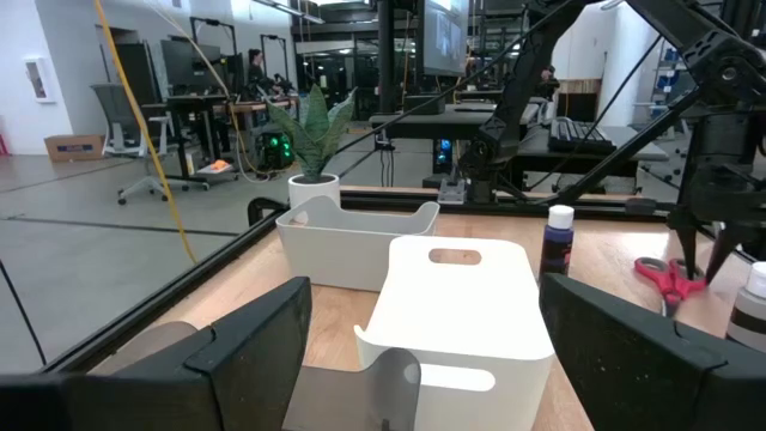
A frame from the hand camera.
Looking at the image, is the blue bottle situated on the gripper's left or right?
Right.
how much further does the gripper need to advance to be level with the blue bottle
0.307m.
